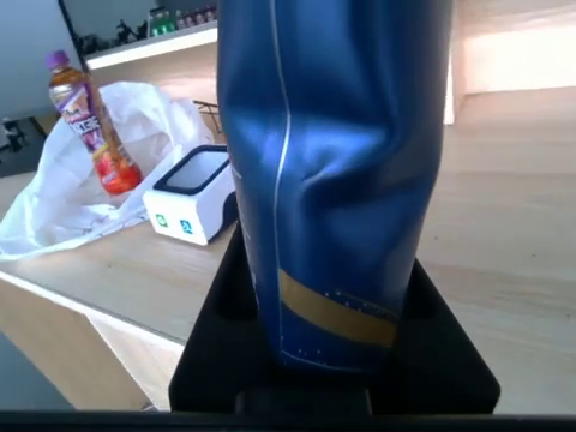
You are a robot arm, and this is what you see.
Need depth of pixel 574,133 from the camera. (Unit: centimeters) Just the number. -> 40.1
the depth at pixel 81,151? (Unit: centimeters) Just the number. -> 66.1
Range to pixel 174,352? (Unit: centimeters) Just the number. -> 33.4
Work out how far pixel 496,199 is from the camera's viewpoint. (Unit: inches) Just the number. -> 14.2
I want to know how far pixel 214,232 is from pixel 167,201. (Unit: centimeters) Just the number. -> 6.1
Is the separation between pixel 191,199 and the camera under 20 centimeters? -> no
